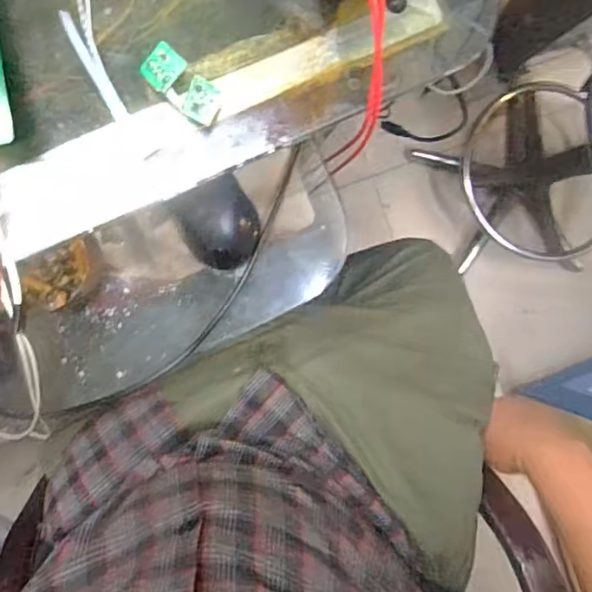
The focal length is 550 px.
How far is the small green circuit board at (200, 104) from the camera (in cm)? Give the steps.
Opposite edges: (212, 83), (190, 120)
Physical size ≈ 2.6 cm
Apparent size = sqrt((212 - 190)^2 + (120 - 83)^2) = 43 px
Distance = focal length * physical size / apparent size = 550 * 2.6 / 43 = 33.3 cm
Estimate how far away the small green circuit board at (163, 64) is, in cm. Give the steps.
Opposite edges: (176, 51), (148, 85)
Physical size ≈ 2.6 cm
Apparent size = sqrt((176 - 148)^2 + (85 - 51)^2) = 44 px
Distance = focal length * physical size / apparent size = 550 * 2.6 / 44 = 32.5 cm
